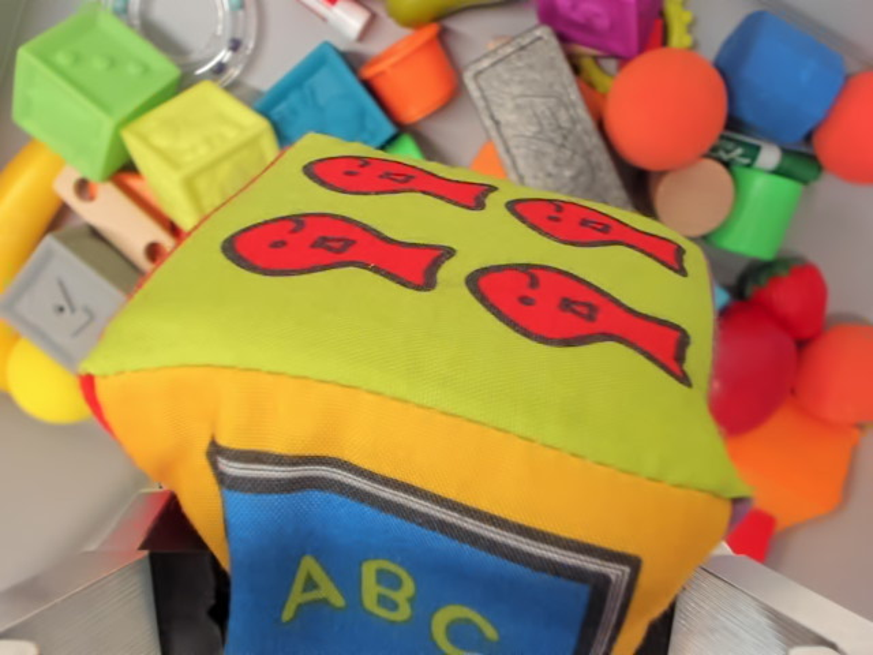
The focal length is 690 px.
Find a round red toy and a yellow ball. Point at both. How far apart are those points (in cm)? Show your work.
Round red toy: at (756, 354), depth: about 38.3 cm
Yellow ball: at (44, 388), depth: about 39.1 cm
Difference in the image plane: about 39.7 cm
Depth difference = 39.1 - 38.3 = 0.8 cm
Total distance = sqrt(difference in the image plane^2 + depth difference^2) = sqrt(39.7^2 + 0.8^2) = 39.7 cm
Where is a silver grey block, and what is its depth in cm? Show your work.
Pixel: (523, 88)
Edges: (501, 155), (589, 115)
Span in the image = sqrt((589 - 501)^2 + (155 - 115)^2) = 97 px
Actual span: about 4.8 cm
Depth = focal length * actual span / span in the image = 690 * 4.8 / 97 = 34.1 cm
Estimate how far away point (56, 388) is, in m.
0.390
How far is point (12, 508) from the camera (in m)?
0.429
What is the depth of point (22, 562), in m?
0.420
